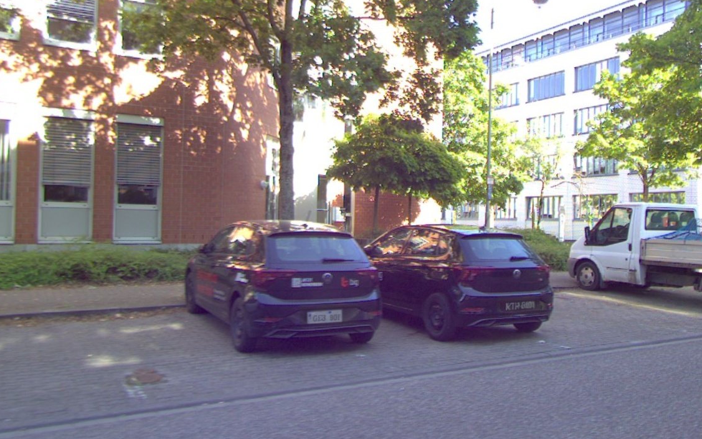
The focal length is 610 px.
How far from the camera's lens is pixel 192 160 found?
57.7ft

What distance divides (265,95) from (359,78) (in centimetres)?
903

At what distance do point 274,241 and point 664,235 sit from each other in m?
8.93

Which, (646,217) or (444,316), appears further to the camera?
(646,217)

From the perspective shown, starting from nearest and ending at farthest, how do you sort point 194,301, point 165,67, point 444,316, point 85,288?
point 444,316 < point 194,301 < point 85,288 < point 165,67

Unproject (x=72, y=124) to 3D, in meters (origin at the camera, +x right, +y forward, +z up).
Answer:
(-7.21, 16.22, 2.37)

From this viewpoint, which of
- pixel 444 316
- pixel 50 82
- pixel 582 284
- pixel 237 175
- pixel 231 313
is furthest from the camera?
pixel 237 175

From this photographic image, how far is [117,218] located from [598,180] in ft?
136

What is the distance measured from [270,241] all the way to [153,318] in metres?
2.74

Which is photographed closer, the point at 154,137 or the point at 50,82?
the point at 50,82

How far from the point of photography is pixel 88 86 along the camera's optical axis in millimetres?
16259

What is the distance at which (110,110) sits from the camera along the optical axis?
54.3 ft

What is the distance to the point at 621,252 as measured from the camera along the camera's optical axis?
1257 centimetres

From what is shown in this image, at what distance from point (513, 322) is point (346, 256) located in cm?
302

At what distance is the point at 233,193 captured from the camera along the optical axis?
1831 centimetres

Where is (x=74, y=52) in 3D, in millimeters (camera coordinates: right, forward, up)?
(-7136, 16130, 4150)

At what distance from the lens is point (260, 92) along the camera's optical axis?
1945cm

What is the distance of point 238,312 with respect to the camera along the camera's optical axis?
684cm

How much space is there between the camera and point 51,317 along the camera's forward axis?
28.1 ft

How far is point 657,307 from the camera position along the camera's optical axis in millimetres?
10727

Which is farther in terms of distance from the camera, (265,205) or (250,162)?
(265,205)

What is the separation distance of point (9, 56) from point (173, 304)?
9.65m

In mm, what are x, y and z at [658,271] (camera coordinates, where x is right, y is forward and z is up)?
(6290, 12314, -1030)
